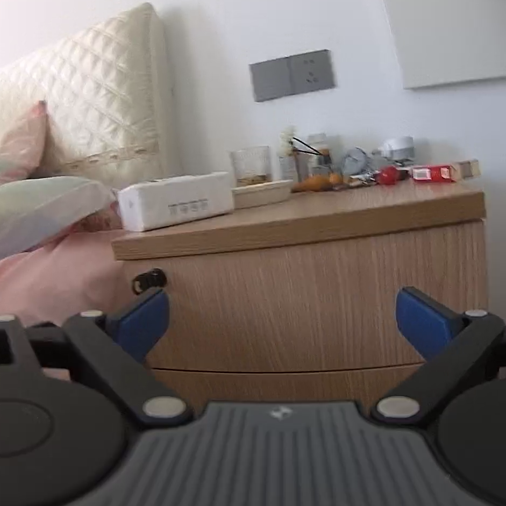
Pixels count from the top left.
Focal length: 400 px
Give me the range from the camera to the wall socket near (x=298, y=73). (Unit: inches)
32.3 in.
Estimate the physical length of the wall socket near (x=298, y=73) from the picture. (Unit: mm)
173 mm.
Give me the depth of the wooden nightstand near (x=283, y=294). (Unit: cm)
39.8 cm.
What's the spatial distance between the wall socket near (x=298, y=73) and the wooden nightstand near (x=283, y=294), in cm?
55.6 cm.
